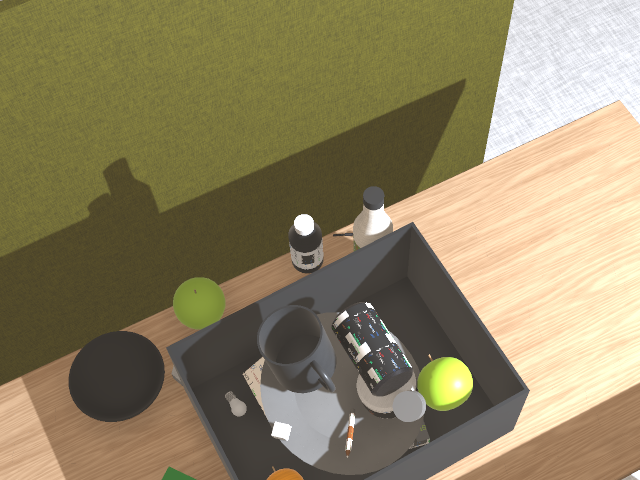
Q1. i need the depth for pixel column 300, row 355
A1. 1.44 meters

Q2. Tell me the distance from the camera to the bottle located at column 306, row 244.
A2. 1.57 meters

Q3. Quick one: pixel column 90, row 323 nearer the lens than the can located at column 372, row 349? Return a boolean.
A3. false

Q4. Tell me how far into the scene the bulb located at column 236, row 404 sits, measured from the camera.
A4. 1.52 meters

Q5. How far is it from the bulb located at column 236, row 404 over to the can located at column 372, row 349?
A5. 0.26 meters

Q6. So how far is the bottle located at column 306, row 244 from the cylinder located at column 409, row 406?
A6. 0.32 meters

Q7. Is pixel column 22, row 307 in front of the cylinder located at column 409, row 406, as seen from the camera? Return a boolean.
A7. false

